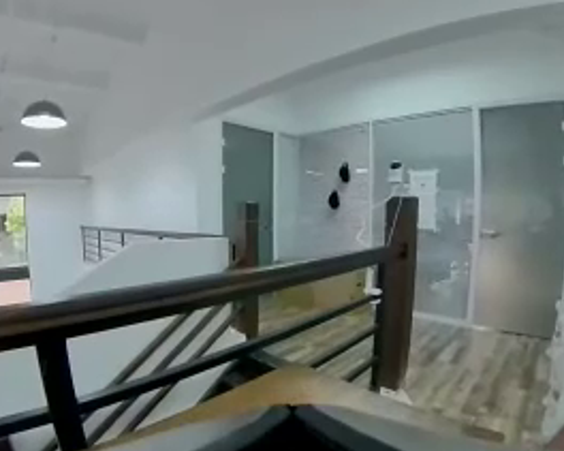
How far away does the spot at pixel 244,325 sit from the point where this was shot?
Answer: 2.84 m
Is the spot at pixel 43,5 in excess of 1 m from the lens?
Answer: Yes
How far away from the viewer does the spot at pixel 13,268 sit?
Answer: 5.92 m
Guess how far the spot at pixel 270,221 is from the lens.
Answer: 4.68 m
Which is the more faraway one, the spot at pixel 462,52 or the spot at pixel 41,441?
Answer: The spot at pixel 462,52
